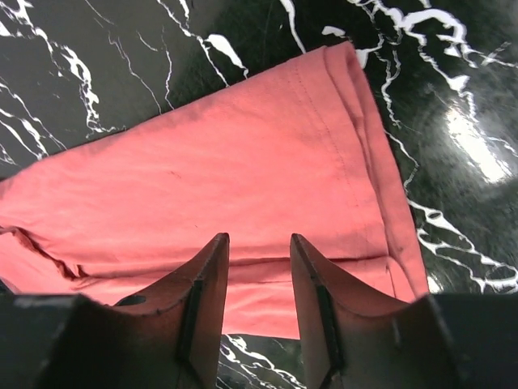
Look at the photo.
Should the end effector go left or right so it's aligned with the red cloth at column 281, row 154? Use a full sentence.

In the photo, the red cloth at column 281, row 154 is found to the right of the gripper.

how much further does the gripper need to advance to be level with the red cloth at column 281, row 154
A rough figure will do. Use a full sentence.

In the gripper's forward direction, the gap from the tips to the red cloth at column 281, row 154 measures 8 centimeters.

